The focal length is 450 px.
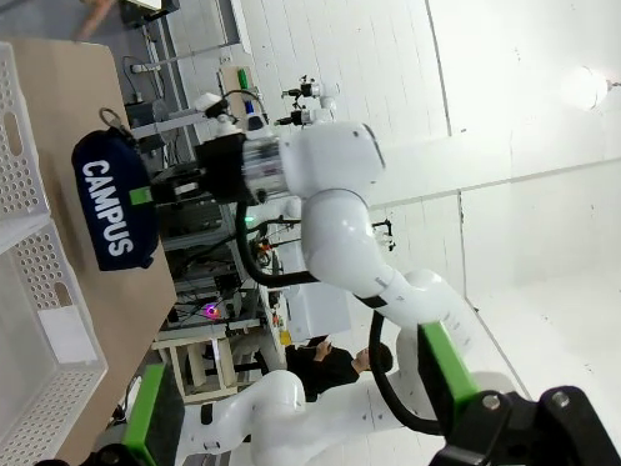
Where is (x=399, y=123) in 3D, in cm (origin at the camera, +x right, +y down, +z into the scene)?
(70.3, -85.6, 344.0)

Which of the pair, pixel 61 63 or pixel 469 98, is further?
pixel 469 98

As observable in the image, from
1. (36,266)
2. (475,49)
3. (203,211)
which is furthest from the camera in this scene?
(475,49)

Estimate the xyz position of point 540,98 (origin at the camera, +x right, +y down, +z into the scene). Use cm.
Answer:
(191.5, -109.2, 330.8)

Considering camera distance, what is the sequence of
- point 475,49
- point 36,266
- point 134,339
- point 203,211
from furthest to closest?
point 475,49 > point 203,211 > point 134,339 > point 36,266

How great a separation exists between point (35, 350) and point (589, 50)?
414.5 centimetres

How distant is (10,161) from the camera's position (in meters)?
0.430

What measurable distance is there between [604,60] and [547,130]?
85.9cm

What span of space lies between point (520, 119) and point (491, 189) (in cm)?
63.5

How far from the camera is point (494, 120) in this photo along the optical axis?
340.2cm

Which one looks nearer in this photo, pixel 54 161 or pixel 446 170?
pixel 54 161

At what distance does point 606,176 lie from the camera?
3529mm

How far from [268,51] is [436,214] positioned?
1896mm

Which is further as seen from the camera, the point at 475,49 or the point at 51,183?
the point at 475,49

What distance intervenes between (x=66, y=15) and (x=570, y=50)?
143.58 inches

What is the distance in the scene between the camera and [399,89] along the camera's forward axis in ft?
10.961

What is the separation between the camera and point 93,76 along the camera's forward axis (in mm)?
697

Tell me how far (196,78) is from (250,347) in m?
2.091

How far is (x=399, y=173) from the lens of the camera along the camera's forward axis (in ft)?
11.797

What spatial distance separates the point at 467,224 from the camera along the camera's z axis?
3.725m

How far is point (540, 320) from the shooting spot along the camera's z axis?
11.228 ft

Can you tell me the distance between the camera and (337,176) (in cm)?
55.9

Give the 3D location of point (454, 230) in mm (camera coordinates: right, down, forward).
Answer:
(1236, -19, 3766)
